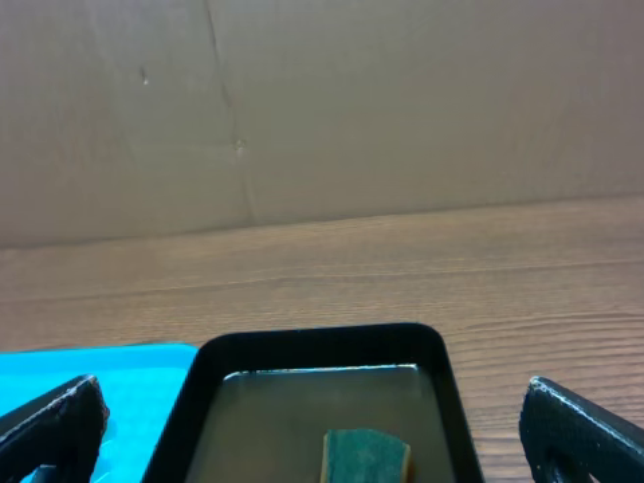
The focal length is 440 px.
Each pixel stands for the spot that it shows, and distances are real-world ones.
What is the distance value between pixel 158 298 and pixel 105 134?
10.31 inches

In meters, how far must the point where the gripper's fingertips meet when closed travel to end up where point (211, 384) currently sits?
0.273

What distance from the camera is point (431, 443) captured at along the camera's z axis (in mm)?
282

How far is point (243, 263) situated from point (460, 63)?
364 millimetres

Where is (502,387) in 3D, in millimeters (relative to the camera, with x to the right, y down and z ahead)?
(133, 107, 324)

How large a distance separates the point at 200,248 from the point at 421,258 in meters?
0.301

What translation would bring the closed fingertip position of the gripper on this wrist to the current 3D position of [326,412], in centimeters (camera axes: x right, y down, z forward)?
(0.6, 8.9, 21.9)

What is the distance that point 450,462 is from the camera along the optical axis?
0.880 ft

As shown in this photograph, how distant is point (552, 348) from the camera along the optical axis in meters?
0.354

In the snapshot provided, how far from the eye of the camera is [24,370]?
39.7cm

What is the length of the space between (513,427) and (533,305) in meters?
0.148

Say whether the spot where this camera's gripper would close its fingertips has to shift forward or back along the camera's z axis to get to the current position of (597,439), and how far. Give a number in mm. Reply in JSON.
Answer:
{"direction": "back", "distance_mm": 23}

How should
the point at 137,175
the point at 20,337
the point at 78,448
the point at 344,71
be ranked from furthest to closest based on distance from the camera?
the point at 137,175 → the point at 344,71 → the point at 20,337 → the point at 78,448

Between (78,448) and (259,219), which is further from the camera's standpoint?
(259,219)

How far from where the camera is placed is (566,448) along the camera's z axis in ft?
0.262

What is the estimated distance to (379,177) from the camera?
24.00 inches

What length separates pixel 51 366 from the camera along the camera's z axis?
0.395 meters

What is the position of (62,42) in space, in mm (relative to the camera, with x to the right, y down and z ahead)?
(-330, -254, 538)

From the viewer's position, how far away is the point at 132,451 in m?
0.302

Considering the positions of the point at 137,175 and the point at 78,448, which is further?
the point at 137,175

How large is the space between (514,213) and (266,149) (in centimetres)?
34.5

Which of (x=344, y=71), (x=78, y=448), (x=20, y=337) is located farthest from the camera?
(x=344, y=71)

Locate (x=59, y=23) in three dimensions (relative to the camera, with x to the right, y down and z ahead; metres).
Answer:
(-0.328, -0.272, 0.528)

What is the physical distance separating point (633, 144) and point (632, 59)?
10.8cm

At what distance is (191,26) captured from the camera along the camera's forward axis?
1.726ft

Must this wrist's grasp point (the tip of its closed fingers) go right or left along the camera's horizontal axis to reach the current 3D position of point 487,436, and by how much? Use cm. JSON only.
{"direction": "right", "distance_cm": 11.2}

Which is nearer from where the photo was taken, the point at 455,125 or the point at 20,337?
the point at 20,337
